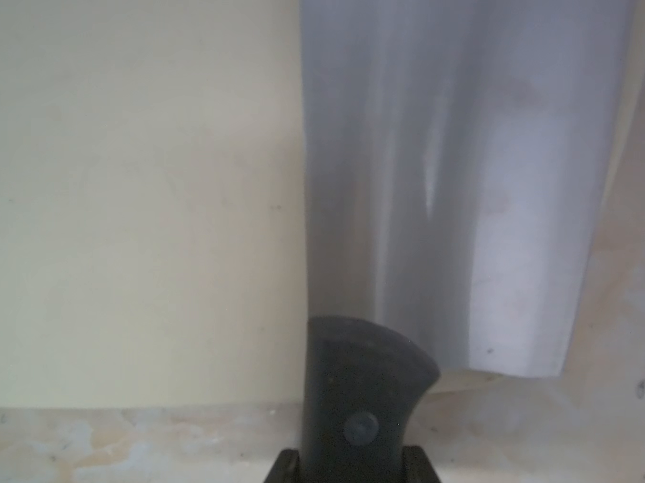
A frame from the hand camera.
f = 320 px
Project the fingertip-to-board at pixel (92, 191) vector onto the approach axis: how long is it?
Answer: ~0.4 in
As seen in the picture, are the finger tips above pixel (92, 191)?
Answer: no
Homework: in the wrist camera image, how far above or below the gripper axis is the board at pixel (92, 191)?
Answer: 2.7 in up
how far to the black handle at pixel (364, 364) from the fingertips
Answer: ~1.3 in
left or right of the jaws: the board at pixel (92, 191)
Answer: left
